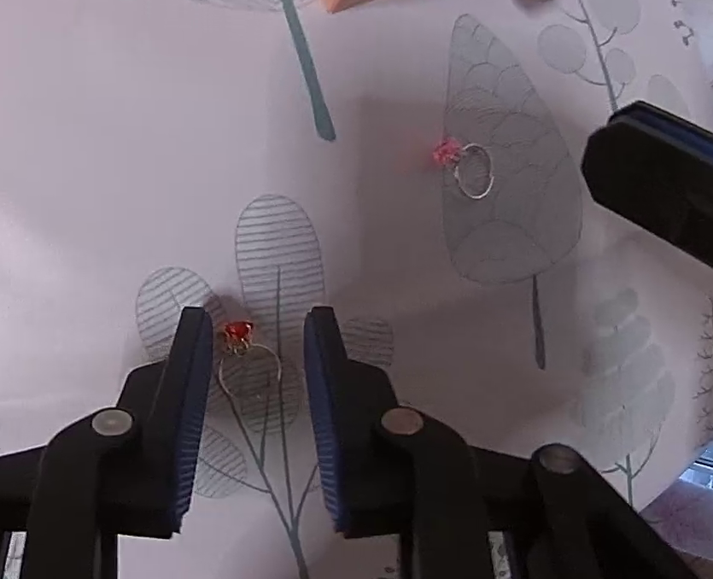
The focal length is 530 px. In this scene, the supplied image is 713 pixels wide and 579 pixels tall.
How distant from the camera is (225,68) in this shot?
0.128 metres

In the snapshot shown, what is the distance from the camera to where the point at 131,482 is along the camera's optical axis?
6.8 cm

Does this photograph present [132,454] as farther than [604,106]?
No

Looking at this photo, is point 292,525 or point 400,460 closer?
point 400,460

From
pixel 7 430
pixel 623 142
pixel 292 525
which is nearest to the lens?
pixel 623 142

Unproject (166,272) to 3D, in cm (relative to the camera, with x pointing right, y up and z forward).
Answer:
(-4.8, 0.3, 12.7)

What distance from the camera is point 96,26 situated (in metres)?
0.114

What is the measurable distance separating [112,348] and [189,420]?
1.98 inches

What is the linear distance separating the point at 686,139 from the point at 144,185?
0.416 ft

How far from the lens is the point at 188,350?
101mm

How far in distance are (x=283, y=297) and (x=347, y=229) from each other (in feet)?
0.084

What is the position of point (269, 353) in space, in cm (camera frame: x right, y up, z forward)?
(-2.3, -1.7, 13.8)

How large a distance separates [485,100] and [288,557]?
15.4 cm

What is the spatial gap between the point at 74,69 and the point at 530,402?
17.4 centimetres

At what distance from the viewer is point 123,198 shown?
122 mm

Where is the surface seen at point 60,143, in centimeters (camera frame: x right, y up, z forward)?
(-7.5, 3.5, 11.5)

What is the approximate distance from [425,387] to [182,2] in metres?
0.131

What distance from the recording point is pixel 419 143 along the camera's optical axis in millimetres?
149

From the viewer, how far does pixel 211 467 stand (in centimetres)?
13.6

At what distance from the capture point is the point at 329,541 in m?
0.150

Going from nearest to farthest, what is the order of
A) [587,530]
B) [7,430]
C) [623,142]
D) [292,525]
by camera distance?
[587,530], [623,142], [7,430], [292,525]

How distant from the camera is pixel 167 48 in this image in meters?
0.122
